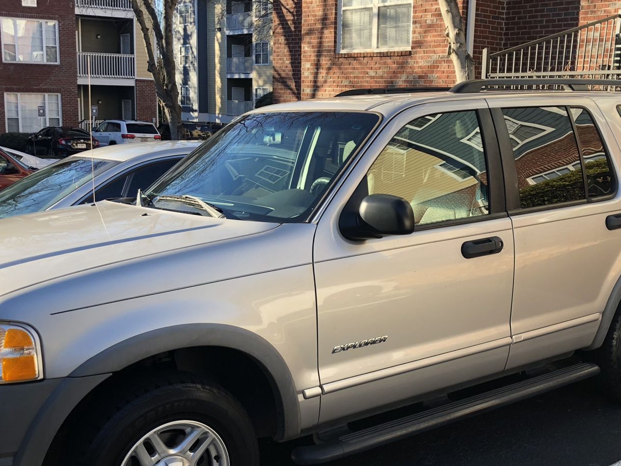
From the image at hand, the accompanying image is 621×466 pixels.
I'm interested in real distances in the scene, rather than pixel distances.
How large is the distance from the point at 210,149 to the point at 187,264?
1.54m

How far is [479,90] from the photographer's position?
474cm

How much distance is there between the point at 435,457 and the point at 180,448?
175 centimetres

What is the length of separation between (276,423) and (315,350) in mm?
412

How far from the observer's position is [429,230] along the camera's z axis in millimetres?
3848

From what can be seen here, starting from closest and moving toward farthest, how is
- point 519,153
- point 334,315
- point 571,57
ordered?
1. point 334,315
2. point 519,153
3. point 571,57

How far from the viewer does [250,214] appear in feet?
12.3

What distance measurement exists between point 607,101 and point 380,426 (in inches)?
103

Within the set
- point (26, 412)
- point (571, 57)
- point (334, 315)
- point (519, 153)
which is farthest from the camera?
point (571, 57)

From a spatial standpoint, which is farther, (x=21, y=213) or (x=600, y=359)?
(x=21, y=213)

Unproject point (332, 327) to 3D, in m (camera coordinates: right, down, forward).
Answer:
(0.10, 0.42, 3.48)

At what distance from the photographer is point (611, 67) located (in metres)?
11.4

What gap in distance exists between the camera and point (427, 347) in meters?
3.83

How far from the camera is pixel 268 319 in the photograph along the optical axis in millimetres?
3305

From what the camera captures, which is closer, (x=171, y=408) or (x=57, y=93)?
(x=171, y=408)

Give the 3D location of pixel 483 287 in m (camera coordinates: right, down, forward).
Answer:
(0.89, 0.28, 4.01)

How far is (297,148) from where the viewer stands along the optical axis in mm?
4118

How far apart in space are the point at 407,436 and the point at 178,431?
3.83ft

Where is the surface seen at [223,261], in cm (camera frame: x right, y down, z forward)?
(-36, 12, 327)

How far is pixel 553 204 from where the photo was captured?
14.5ft

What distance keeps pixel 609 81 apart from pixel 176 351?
3.53 meters

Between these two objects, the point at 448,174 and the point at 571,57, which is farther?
the point at 571,57

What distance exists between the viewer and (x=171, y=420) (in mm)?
3094
